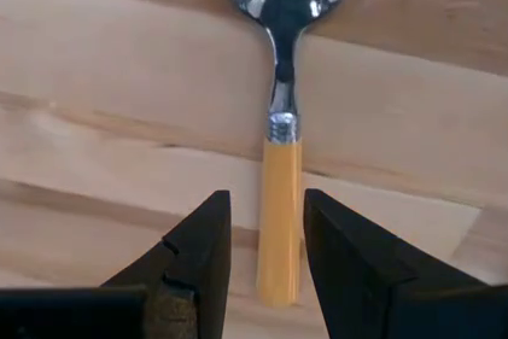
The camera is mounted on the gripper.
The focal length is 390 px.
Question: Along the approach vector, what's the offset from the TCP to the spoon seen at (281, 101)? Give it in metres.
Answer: around 0.039 m

